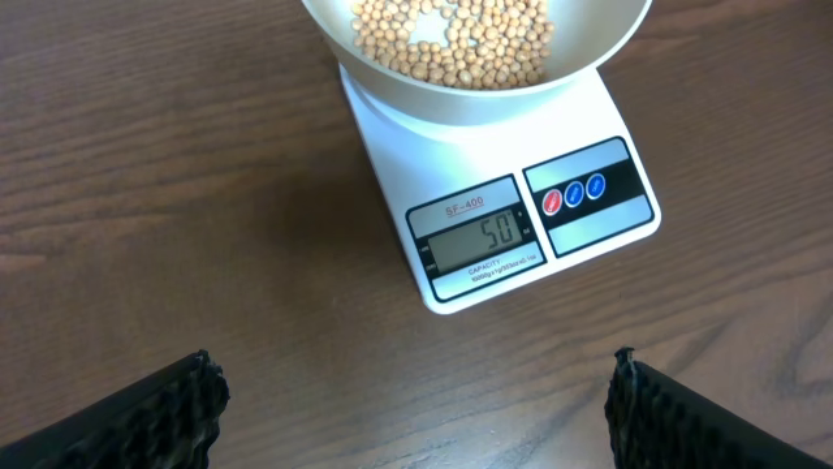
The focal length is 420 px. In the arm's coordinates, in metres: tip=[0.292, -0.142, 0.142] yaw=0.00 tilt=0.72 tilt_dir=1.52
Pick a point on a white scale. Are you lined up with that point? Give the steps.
White scale: at (518, 194)
Where the gripper would land, going straight down: (403, 363)
Gap right in the image ≈ 0.064 m
Gap up in the image ≈ 0.094 m
Image right, in the arm's axes = (cos(yaw), sin(yaw)) = (cos(0.00), sin(0.00)) = (1.000, 0.000)
Image up, in the arm's axes = (-sin(yaw), cos(yaw)) = (0.000, 1.000)
Move = gap right · image right + gap up · image up = 0.064 · (1.000, 0.000) + 0.094 · (0.000, 1.000) = (0.064, 0.094) m
Target = tip + move = (0.292, -0.142) + (0.064, 0.094) = (0.356, -0.048) m
Distance to move = √(0.064² + 0.094²) = 0.114 m
Lined up (within 0.02 m)? 0.114 ≥ 0.02, so no
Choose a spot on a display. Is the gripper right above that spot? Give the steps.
Display: at (484, 236)
Where the gripper would land, going straight down: (403, 363)
Gap right in the image ≈ 0.044 m
Gap up in the image ≈ 0.070 m
Image right, in the arm's axes = (cos(yaw), sin(yaw)) = (cos(0.00), sin(0.00)) = (1.000, 0.000)
Image up, in the arm's axes = (-sin(yaw), cos(yaw)) = (0.000, 1.000)
Move = gap right · image right + gap up · image up = 0.044 · (1.000, 0.000) + 0.070 · (0.000, 1.000) = (0.044, 0.070) m
Target = tip + move = (0.292, -0.142) + (0.044, 0.070) = (0.336, -0.072) m
Distance to move = √(0.044² + 0.070²) = 0.083 m
Lined up (within 0.02 m)? 0.083 ≥ 0.02, so no
